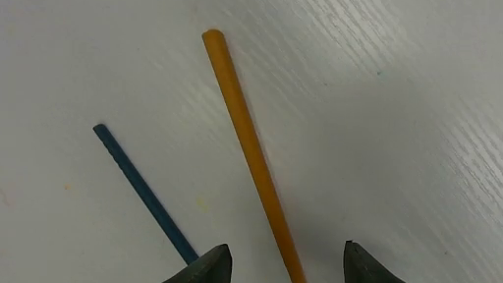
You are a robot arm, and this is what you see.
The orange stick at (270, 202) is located 26 millimeters from the end effector's fingertips.
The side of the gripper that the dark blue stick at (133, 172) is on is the left.
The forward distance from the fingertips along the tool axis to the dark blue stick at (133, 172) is 41 millimeters.
